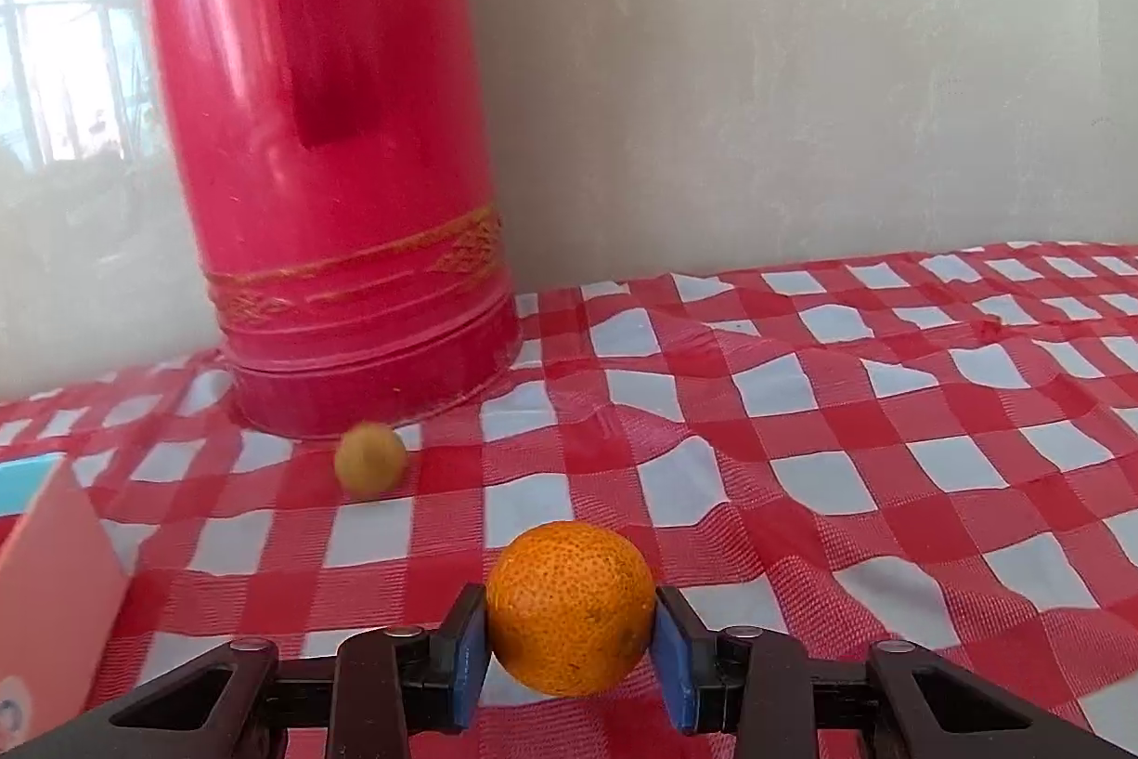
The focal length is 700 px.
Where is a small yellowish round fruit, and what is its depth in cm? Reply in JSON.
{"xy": [369, 455], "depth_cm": 25.0}
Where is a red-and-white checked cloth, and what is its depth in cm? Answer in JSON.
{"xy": [898, 463], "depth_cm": 23.7}
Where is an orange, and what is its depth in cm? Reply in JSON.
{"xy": [571, 608], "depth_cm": 12.6}
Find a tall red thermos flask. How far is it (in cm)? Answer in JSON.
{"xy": [323, 119], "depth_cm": 22.3}
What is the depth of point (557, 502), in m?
0.240
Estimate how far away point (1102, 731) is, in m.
0.131
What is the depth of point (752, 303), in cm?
35.8
